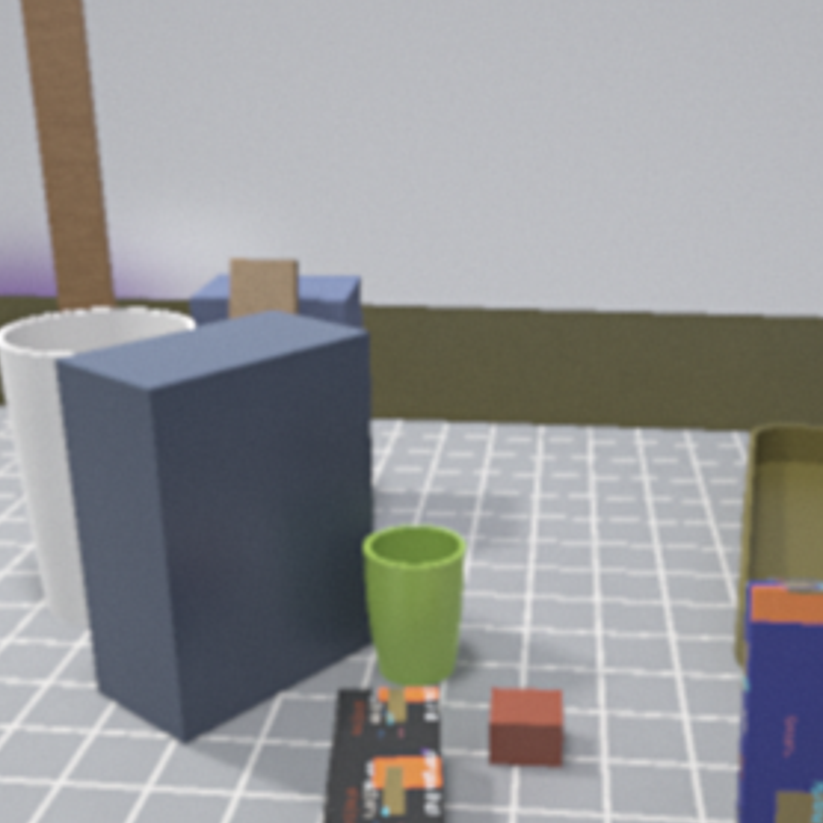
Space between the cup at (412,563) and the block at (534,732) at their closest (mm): 48
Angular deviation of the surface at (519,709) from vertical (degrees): 89
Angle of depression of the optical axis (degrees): 18
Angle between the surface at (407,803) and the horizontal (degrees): 0
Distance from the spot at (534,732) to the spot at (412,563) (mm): 137
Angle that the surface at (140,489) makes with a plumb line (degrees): 0
